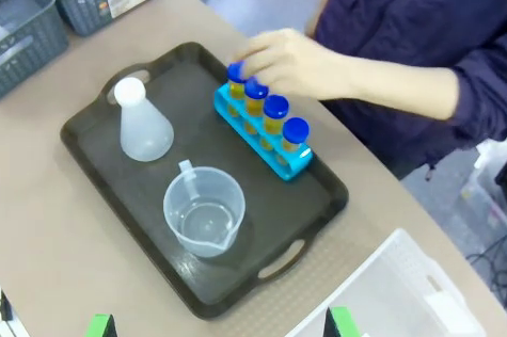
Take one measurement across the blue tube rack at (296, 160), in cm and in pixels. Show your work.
Real size ~ 17.6 cm
Edge pixels: (220, 88), (302, 170)
Size in pixels = sqrt((302 - 220)**2 + (170 - 88)**2) = 116 px
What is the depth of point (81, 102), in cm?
63.2
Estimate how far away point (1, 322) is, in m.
0.653
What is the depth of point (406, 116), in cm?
57.1
